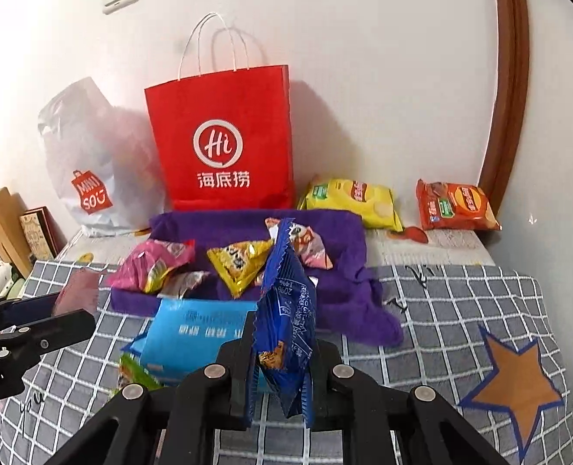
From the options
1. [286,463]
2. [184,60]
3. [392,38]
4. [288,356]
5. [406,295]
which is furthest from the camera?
[184,60]

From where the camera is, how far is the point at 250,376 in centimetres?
7.2

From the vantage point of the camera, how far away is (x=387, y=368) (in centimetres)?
25.1

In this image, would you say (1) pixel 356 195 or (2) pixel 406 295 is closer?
(2) pixel 406 295

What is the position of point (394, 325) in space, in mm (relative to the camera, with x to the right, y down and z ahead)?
(128, 107, 284)

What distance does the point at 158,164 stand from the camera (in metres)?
0.48

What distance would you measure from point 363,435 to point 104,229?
1.948 feet

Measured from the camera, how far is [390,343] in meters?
0.27

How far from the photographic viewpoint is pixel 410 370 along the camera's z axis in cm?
24.2

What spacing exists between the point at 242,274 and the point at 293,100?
13.23 inches

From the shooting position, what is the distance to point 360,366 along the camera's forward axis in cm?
25.7

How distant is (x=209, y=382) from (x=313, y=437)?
0.672 ft

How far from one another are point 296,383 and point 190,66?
534mm

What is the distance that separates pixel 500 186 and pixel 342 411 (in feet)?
2.16

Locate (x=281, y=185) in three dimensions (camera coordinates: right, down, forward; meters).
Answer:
(-0.008, -0.078, 0.437)

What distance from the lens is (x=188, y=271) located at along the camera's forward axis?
1.220 feet

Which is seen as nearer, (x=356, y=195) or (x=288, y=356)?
(x=288, y=356)

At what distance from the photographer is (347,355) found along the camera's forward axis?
0.885 ft

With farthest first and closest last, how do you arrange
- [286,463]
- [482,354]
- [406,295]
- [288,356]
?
[406,295]
[482,354]
[286,463]
[288,356]

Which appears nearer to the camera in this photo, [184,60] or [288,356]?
[288,356]

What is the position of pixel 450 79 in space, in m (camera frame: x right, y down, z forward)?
(0.330, -0.317, 0.400)

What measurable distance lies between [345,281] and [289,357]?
0.910 ft

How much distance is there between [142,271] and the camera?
312 mm
